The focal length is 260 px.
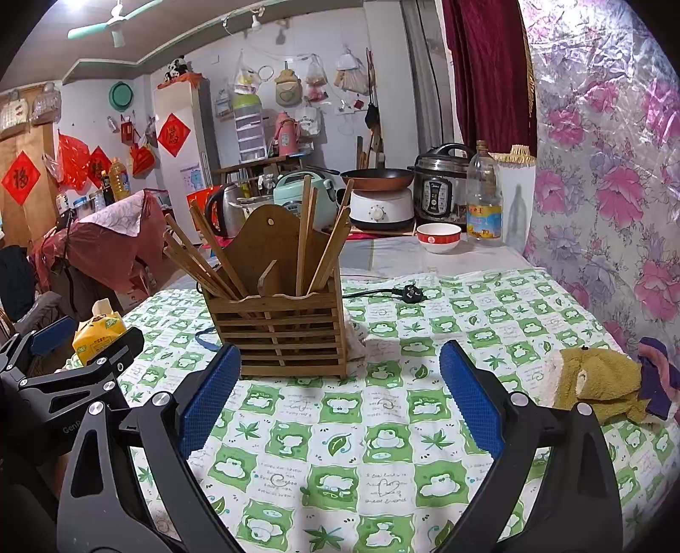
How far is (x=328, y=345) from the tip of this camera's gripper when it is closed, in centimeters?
14.8

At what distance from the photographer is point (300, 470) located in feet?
0.59

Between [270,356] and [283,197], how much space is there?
0.66 metres

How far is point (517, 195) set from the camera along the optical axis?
65.2 centimetres

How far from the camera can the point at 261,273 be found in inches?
11.93

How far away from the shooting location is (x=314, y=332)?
266 millimetres

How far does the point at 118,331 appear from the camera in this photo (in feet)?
1.05

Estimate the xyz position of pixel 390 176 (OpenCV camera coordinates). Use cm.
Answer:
(18.2, -34.8, 89.5)

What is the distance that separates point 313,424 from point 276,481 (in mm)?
74

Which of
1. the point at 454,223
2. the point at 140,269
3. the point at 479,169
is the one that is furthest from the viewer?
the point at 140,269

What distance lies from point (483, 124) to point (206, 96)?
249.7 cm

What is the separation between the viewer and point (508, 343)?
28.8 centimetres

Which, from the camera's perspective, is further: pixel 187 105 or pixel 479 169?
pixel 187 105

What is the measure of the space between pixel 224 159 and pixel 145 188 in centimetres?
107.1

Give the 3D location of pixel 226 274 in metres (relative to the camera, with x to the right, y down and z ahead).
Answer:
(-0.134, 0.002, 0.288)

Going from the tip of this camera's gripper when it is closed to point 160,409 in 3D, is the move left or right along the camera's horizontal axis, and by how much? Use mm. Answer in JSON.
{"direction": "left", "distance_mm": 60}

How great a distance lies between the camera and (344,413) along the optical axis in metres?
0.24

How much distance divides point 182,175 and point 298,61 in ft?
5.02

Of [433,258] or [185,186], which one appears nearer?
[433,258]

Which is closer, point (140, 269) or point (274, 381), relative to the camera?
point (274, 381)

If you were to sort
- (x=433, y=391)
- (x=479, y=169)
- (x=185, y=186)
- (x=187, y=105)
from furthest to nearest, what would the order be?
(x=185, y=186)
(x=187, y=105)
(x=479, y=169)
(x=433, y=391)

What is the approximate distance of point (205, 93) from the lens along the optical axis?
188.9 cm

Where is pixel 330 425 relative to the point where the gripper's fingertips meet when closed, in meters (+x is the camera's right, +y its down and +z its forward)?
(-0.010, 0.115, 0.099)

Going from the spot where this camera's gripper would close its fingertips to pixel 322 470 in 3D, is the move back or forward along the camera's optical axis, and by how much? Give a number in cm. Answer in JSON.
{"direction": "forward", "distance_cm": 5.1}

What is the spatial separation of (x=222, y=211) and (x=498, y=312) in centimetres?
101.8

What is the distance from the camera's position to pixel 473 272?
1.687ft

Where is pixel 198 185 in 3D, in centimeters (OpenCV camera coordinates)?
(-133.5, -81.6, 210.7)
